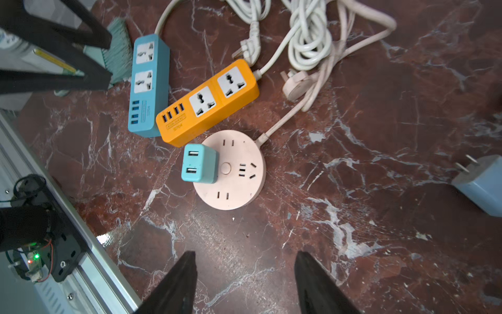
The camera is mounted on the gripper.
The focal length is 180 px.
Tell me: right or left, which direction moves the gripper toward the round socket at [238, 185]?
Answer:
left
is the teal plug within 24 centimeters of the gripper fingertips, measured straight-line?
Answer:
yes
